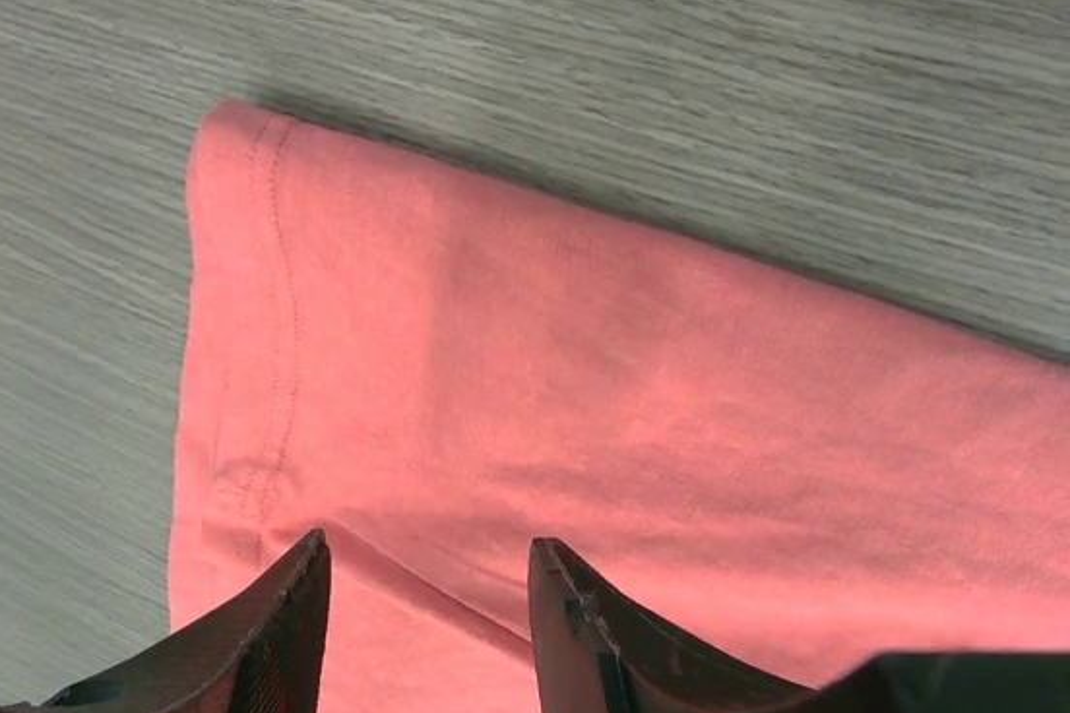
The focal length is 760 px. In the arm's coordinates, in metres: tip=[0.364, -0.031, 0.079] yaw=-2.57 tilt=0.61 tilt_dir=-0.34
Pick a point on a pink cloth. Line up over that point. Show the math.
Pink cloth: at (446, 367)
Spot straight below the gripper: (533, 438)
Offset right in the picture ~ -0.025 m
Offset up in the picture ~ 0.017 m
Picture right, in the arm's axes = (cos(yaw), sin(yaw)) = (cos(-2.57), sin(-2.57)) = (-0.841, -0.541)
Picture up, in the arm's axes = (-sin(yaw), cos(yaw)) = (0.541, -0.841)
Move = offset right * picture right + offset up * picture up = -0.025 * (-0.841, -0.541) + 0.017 * (0.541, -0.841) = (0.030, -0.001) m
Goal = tip + move = (0.364, -0.031) + (0.030, -0.001) = (0.394, -0.032) m
Distance to move = sqrt(0.030**2 + (-0.001)**2) = 0.030 m
Lined up to begin with (within 0.02 m)? 0.030 >= 0.02, so no
